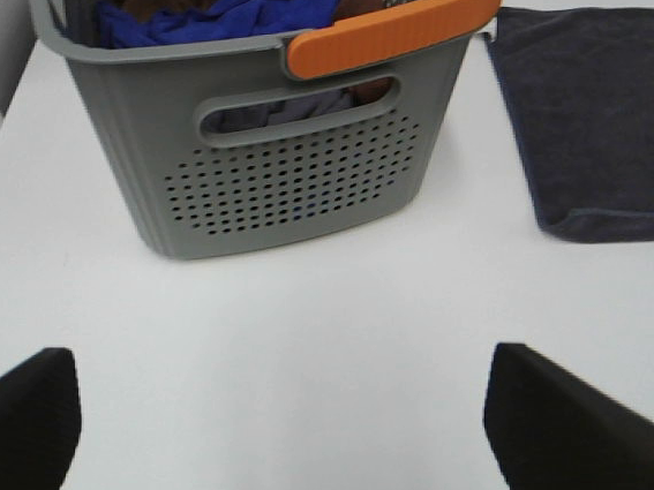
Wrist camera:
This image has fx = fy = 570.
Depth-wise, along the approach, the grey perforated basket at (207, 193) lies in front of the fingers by 0.250 metres.
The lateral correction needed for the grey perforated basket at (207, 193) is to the left.
